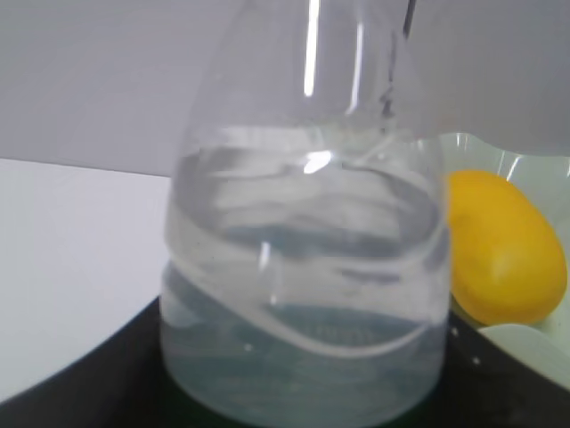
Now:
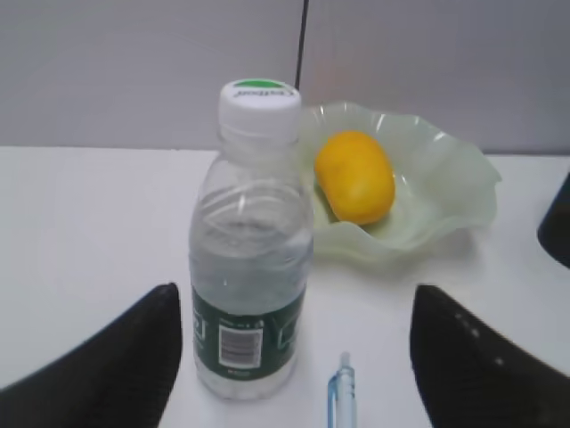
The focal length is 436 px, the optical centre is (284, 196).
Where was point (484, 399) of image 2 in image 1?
on the gripper
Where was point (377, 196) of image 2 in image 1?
[539, 278]
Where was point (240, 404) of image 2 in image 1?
out of view
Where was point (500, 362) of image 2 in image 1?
on the gripper
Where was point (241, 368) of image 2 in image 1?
out of view
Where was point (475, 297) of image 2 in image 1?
out of view
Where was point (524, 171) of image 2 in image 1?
out of view
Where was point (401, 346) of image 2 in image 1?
out of view
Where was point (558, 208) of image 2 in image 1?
out of view
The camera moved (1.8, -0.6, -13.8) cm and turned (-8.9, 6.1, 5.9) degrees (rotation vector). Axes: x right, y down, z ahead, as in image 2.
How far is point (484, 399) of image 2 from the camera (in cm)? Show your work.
Match in image 1: it moves with the camera, so can't triangulate
Estimated depth ≈ 8.0 cm
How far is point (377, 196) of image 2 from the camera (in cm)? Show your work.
Match in image 1: (539, 278)
Lens distortion: small
Corrected for the turn = (539, 278) rotated by (8.9, -6.1, -5.9) degrees = (481, 184)
Disparity in x = 481 - 377 = 104 px
Pixels from centre = 481 - 284 = 197 px
Depth = (focal length · move right - pixels from centre · move ahead) / disparity = (436 · 1.8 - 197 · (-13.8)) / 104 = (784.8 - (-2718.6)) / 104 = 3503.4 / 104 = 33.7 cm
